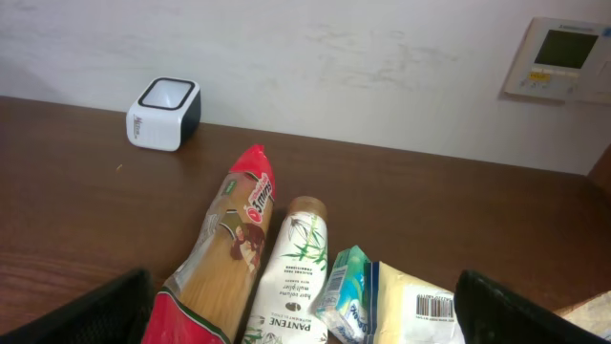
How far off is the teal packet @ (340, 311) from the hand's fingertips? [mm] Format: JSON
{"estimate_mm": 162}
